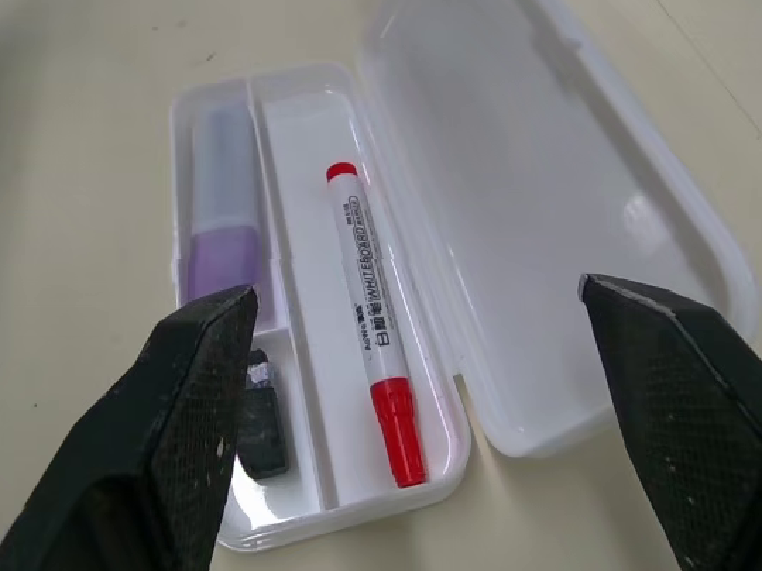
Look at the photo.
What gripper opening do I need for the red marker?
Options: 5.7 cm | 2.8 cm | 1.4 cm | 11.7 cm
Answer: 1.4 cm
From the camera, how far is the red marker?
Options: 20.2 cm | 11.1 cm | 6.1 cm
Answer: 20.2 cm
